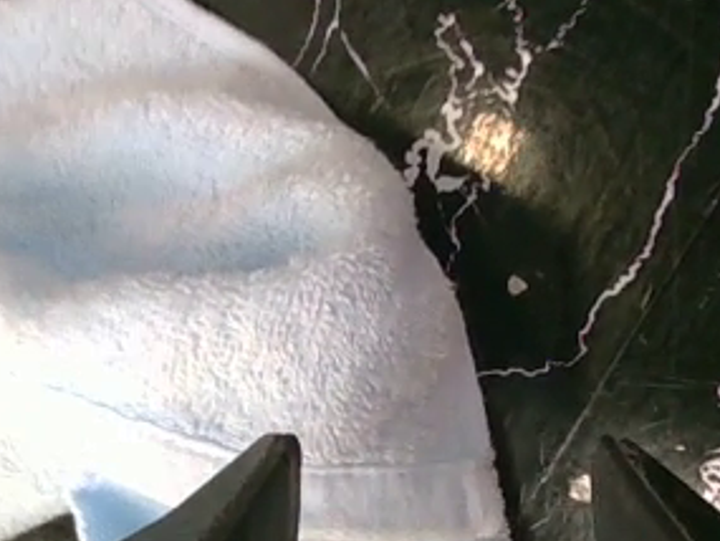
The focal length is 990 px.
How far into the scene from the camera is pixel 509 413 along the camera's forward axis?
226mm

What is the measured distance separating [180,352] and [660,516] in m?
0.109

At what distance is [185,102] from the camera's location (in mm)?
229

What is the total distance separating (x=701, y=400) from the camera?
206 mm

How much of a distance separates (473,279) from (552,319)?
0.068 ft

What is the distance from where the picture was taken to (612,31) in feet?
0.689

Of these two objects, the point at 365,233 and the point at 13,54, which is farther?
the point at 13,54

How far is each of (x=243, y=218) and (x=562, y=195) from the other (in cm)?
6.9

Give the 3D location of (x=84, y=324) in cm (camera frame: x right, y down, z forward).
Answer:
(-5.2, 1.1, 19.3)

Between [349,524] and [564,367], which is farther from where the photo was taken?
[564,367]

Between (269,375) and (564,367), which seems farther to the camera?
(564,367)

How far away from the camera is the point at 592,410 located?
217mm

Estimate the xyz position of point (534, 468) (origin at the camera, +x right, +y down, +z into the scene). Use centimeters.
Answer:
(4.0, 4.6, 22.4)

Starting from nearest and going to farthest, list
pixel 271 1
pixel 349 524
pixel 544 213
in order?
pixel 349 524 → pixel 544 213 → pixel 271 1

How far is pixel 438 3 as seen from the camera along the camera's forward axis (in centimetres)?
22.7

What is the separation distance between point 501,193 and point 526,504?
0.072 m

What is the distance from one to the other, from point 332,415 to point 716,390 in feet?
0.271

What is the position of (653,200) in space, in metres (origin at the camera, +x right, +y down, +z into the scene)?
(0.063, -0.015, 0.208)

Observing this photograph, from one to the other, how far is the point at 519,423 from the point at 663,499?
115 millimetres

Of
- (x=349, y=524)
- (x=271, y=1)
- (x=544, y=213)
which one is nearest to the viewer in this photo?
(x=349, y=524)

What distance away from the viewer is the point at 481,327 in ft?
0.748

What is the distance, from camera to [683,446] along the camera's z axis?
0.208m

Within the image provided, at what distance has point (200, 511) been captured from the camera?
11.3 cm
